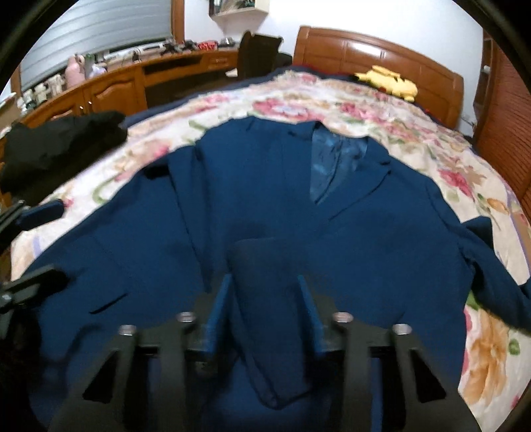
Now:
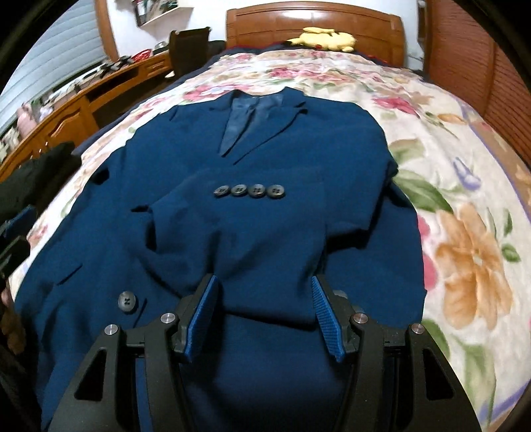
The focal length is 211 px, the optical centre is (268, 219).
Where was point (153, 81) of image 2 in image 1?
[212, 74]
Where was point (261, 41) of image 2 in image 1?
[328, 67]
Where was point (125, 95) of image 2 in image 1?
[182, 81]
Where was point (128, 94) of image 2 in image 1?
[185, 80]
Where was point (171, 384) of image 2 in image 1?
on the gripper
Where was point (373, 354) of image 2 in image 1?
on the gripper
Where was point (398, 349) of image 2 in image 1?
on the gripper
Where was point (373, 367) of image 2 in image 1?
on the gripper
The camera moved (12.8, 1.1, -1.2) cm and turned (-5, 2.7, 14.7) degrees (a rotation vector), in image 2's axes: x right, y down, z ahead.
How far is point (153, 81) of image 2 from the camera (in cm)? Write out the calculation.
In image 1: (212, 74)
Lens distortion: too large to triangulate
Estimated depth ≈ 123.8 cm
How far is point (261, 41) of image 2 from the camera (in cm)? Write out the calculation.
In image 1: (328, 67)
Lens distortion: too large to triangulate
Estimated depth ≈ 112.7 cm
